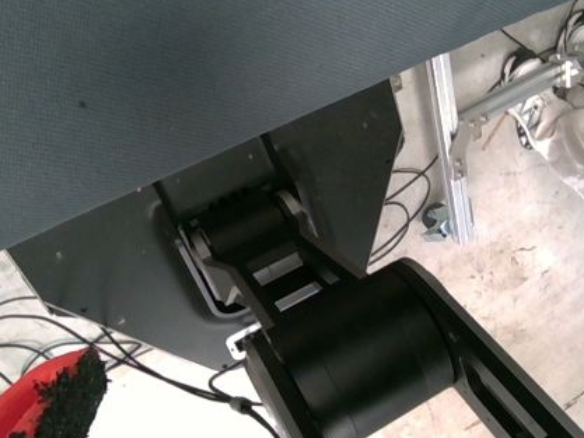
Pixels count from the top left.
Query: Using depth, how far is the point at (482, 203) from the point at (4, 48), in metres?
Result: approximately 1.497 m
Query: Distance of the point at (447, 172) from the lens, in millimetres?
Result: approximately 1281 mm
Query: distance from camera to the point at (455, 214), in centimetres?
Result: approximately 135.4 cm
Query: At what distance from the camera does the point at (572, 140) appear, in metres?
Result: approximately 1.374 m
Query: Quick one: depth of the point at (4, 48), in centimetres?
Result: approximately 13.1 cm
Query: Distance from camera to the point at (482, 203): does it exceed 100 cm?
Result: yes
